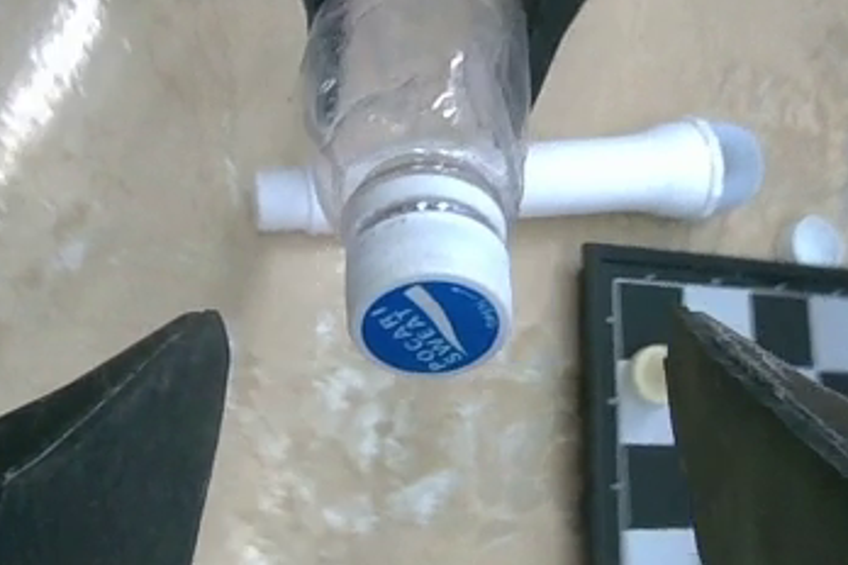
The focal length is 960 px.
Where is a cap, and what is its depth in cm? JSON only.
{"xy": [430, 295], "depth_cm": 16.4}
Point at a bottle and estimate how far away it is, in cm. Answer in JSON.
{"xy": [415, 57], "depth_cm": 19.6}
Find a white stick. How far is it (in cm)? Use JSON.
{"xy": [685, 169], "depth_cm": 42.5}
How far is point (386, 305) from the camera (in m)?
0.16
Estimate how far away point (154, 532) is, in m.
0.11
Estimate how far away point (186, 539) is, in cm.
12.8
